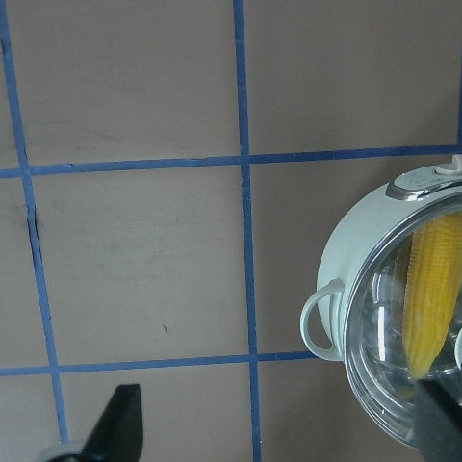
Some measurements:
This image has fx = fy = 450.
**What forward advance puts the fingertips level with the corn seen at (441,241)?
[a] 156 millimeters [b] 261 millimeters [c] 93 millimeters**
[b]

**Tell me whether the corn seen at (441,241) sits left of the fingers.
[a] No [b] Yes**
[a]

